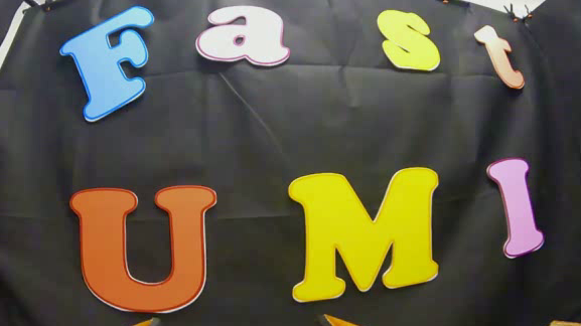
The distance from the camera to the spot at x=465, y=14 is 0.91m.
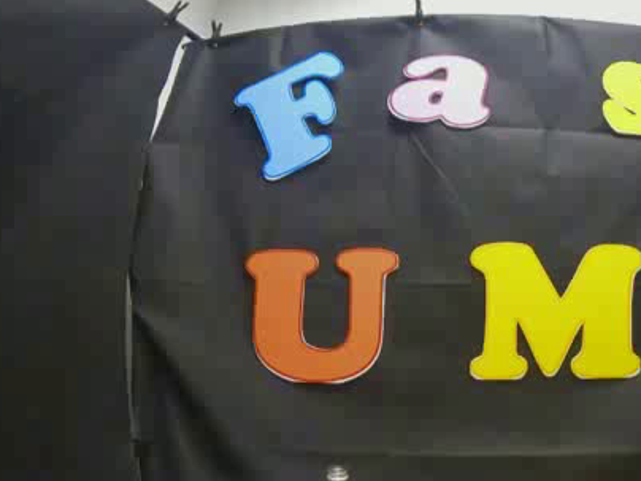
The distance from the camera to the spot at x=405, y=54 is 1.18m.
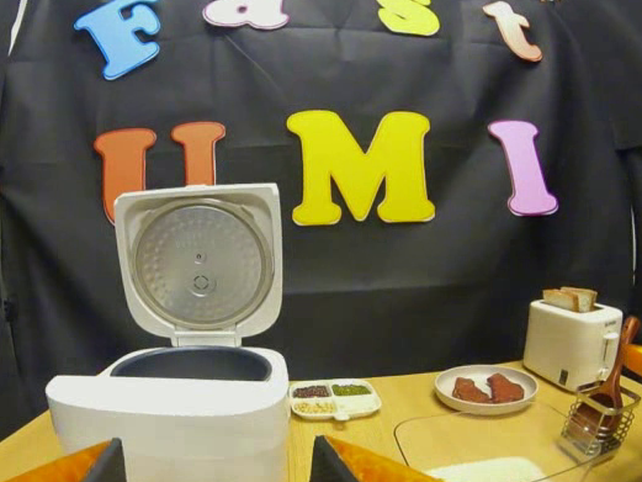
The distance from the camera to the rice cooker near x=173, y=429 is 0.27m.
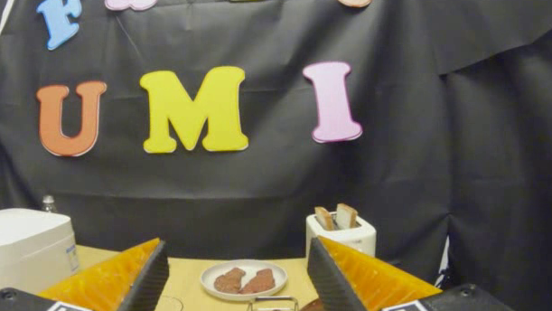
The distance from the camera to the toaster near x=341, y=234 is 0.58m.
